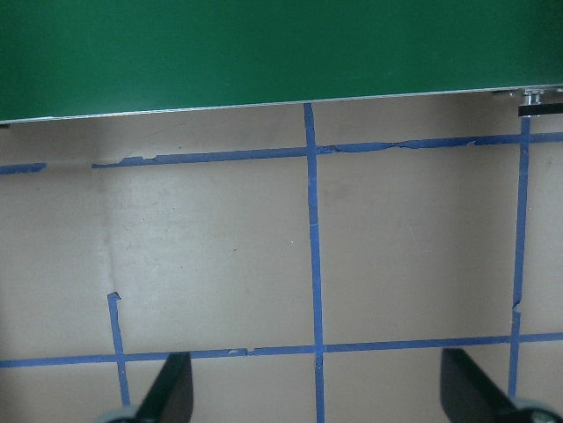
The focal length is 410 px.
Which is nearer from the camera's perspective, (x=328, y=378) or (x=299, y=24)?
(x=299, y=24)

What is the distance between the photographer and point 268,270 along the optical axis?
1.590 feet

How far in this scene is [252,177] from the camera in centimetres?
46.5

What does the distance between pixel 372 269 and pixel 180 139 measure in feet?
0.879

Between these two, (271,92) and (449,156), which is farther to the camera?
(449,156)

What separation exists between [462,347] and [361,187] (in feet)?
0.778

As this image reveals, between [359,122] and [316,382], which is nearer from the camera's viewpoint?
[359,122]

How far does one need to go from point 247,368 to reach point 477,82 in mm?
409

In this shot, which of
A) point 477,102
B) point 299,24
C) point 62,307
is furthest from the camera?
point 62,307

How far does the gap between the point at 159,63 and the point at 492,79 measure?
0.305 meters

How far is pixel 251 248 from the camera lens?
1.575 ft

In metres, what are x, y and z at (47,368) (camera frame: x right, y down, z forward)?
(-0.300, 0.199, 0.511)

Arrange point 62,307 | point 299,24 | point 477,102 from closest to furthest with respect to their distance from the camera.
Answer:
point 299,24 < point 477,102 < point 62,307

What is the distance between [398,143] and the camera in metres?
0.456

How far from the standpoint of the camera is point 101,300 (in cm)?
49.4

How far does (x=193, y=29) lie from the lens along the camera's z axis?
1.208ft

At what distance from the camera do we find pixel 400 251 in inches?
18.84

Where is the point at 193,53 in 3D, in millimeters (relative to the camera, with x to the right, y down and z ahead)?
(-84, -144, 371)

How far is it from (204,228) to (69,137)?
0.182 meters

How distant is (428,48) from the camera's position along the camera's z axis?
1.211 feet

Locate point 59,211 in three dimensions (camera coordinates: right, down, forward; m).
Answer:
(-0.264, 0.001, 0.474)

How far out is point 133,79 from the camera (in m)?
0.375

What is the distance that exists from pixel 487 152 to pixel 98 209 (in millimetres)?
450
